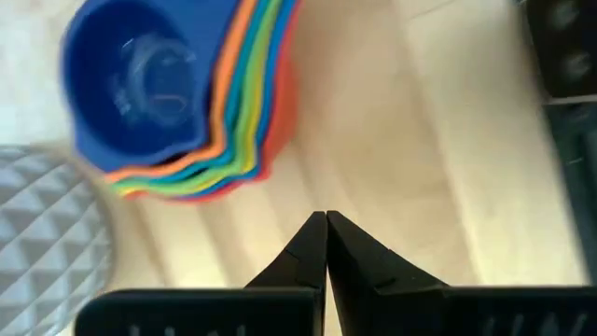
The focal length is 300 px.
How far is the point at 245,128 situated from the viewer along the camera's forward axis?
10.0cm

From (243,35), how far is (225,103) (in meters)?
0.021

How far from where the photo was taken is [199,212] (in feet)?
0.572

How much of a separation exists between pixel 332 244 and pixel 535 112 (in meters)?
0.106

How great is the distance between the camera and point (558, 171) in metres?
0.126

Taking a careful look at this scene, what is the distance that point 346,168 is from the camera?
5.87 inches

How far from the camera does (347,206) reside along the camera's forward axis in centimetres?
15.3

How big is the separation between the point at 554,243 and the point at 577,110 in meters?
0.058

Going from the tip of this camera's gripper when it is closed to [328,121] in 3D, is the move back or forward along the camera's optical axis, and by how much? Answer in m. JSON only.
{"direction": "forward", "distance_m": 0.037}

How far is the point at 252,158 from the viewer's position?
0.106 meters

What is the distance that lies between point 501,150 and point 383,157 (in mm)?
50

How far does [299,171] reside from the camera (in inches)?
6.11

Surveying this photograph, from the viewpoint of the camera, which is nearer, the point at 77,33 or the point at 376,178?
the point at 77,33

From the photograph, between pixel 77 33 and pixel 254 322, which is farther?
pixel 77 33

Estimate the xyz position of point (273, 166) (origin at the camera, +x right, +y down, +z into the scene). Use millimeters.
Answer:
(-14, -3, 158)

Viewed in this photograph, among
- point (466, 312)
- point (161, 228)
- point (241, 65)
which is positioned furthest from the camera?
point (161, 228)

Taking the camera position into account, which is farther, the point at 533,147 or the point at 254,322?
the point at 533,147

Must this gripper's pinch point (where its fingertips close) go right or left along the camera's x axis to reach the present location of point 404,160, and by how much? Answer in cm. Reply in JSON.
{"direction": "right", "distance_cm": 3.8}

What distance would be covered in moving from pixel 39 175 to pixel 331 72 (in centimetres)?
17.7

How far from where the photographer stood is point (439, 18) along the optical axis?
127 millimetres

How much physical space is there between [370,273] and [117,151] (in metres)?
0.094

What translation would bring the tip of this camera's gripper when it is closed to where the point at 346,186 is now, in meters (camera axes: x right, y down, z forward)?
(0.013, -0.012, 0.041)

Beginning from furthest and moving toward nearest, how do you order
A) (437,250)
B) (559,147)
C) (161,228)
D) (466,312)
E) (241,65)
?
(161,228) > (437,250) > (559,147) > (241,65) > (466,312)

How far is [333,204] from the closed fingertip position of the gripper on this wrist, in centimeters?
4.5

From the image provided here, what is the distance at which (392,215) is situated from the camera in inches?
5.83

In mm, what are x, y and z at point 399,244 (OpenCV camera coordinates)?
(49, 36, 150)

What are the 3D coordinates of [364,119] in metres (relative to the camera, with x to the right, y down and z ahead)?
(0.030, -0.024, 0.143)
